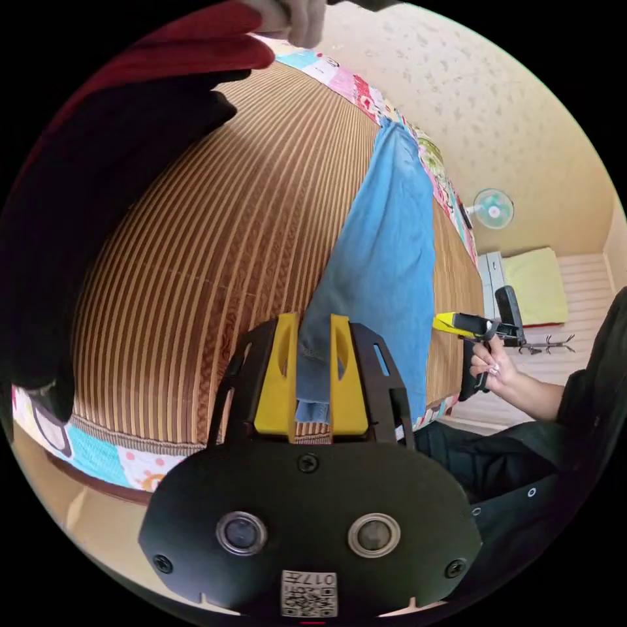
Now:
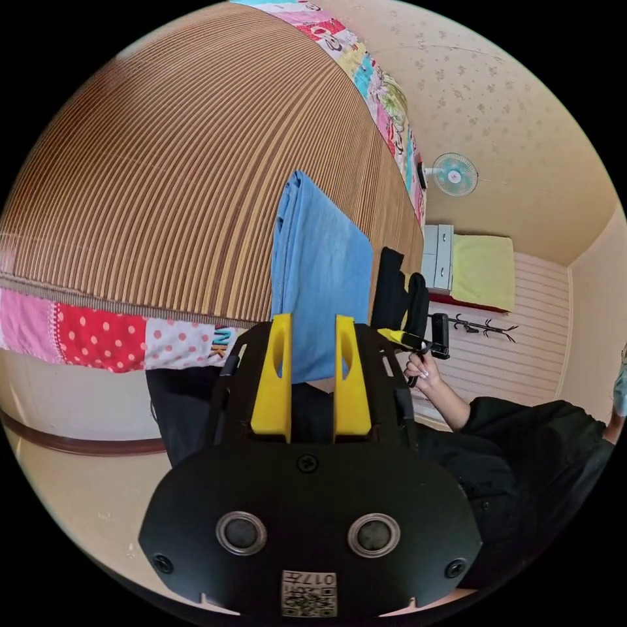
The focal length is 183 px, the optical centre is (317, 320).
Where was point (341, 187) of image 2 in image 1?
[440, 282]
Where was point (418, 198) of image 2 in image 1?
[469, 242]
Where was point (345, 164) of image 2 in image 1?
[437, 259]
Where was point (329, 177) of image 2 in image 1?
[435, 279]
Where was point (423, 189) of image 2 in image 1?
[470, 230]
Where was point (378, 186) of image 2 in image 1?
[452, 261]
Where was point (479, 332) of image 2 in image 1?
[542, 351]
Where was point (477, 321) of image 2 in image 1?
[539, 340]
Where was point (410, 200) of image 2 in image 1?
[467, 251]
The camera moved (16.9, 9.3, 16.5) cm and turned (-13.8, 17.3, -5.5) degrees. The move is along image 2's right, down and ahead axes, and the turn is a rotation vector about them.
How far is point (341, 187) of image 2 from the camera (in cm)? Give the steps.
Same point in image 1: (440, 282)
Lens distortion: too large to triangulate
Depth by eye ≈ 34.0 cm
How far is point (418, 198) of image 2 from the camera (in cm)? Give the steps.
Same point in image 1: (469, 242)
Lens distortion: too large to triangulate
Depth by eye ≈ 95.0 cm
